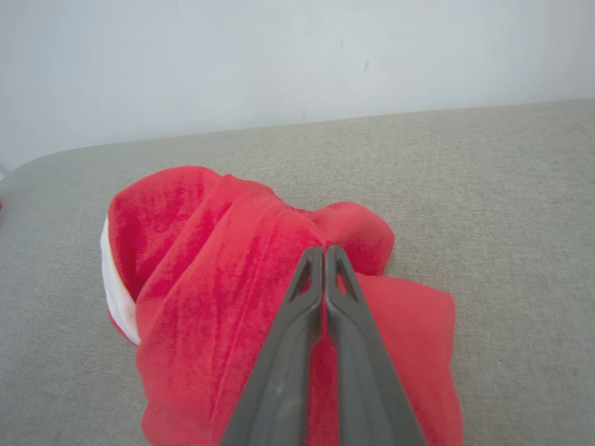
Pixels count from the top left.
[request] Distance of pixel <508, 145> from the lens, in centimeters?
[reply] 24.3 centimeters, roughly.
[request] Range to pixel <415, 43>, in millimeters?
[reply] 391 millimeters, roughly.
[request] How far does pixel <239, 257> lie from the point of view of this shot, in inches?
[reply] About 4.7 inches.
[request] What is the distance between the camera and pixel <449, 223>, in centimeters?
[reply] Somewhere near 20.6 centimeters.
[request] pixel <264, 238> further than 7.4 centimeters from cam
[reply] Yes
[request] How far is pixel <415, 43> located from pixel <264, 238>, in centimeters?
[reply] About 40.7 centimeters apart.
